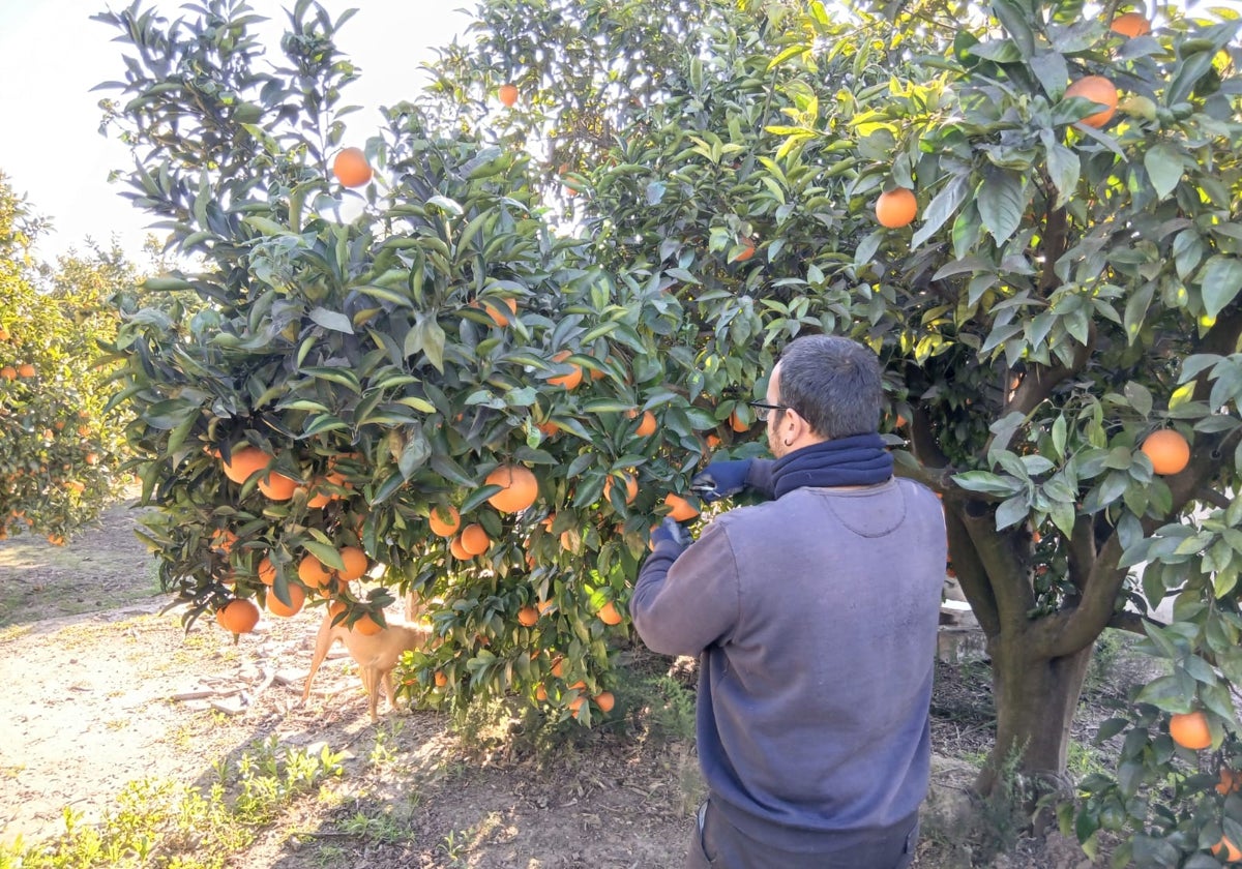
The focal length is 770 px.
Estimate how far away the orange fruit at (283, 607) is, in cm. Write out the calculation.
Edges: (265, 599), (305, 599)
True span: about 8.9 cm
Span in the image = 305 - 265 = 40 px
Distance from the camera = focal length * true span / span in the image = 770 * 8.9 / 40 = 171.3 cm
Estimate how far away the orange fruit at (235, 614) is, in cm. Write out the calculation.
Edges: (216, 616), (259, 616)
True span: about 11.0 cm
Span in the image = 259 - 216 = 43 px
Distance from the camera = focal length * true span / span in the image = 770 * 11.0 / 43 = 197.0 cm
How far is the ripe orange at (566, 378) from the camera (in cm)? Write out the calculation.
Edges: (570, 350), (560, 386)
True span: about 7.8 cm
Span in the image = sqrt((570 - 560)^2 + (386 - 350)^2) = 37 px
Distance from the camera = focal length * true span / span in the image = 770 * 7.8 / 37 = 162.3 cm
